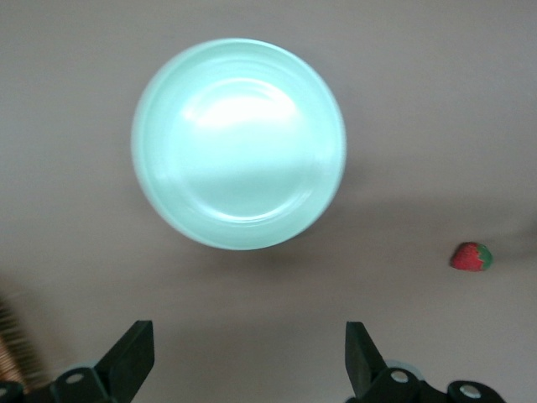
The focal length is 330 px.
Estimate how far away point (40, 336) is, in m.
0.366
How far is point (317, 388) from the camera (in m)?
0.396
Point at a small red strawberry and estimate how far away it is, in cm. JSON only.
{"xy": [472, 256], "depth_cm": 34.7}
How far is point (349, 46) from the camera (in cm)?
31.6
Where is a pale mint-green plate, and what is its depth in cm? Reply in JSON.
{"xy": [239, 129], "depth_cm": 32.4}
